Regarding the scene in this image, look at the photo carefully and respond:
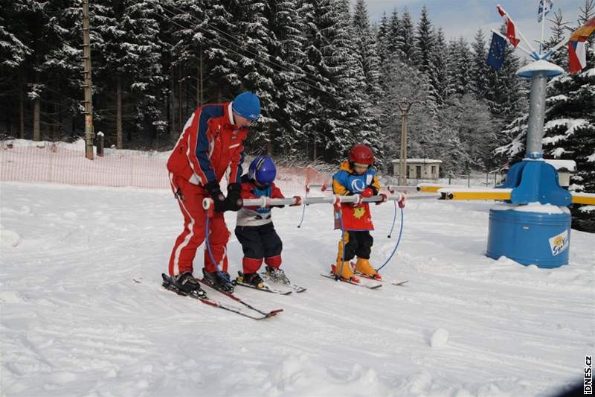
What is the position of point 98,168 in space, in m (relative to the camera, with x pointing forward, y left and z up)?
(20.16, 9.27, 1.39)

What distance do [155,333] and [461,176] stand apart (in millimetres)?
59219

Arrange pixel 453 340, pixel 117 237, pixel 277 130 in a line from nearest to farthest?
pixel 453 340 → pixel 117 237 → pixel 277 130

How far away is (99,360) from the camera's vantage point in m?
2.76

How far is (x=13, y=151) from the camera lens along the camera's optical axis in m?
20.9

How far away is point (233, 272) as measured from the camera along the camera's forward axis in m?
6.02

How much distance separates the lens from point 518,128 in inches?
839

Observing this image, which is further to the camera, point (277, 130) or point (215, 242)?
point (277, 130)

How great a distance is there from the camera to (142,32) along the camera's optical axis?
96.2 ft

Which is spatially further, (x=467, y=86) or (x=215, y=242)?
(x=467, y=86)

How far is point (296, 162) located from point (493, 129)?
45.7 m

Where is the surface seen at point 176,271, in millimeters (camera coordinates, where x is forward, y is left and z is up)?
(4719, 1318, -795)

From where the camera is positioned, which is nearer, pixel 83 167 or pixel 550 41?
pixel 83 167

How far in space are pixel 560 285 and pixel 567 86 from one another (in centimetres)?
1678

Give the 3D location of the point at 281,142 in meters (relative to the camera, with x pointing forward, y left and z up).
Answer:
(31.50, 1.16, 4.06)

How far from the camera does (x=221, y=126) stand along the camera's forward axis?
4688 mm

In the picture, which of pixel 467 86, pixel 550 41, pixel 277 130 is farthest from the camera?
pixel 467 86

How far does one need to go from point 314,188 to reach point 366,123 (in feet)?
64.5

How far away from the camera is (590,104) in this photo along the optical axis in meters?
18.2

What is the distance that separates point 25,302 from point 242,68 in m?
25.6

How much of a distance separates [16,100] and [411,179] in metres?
38.1

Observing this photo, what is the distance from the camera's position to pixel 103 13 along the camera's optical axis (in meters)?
28.5

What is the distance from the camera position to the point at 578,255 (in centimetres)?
730
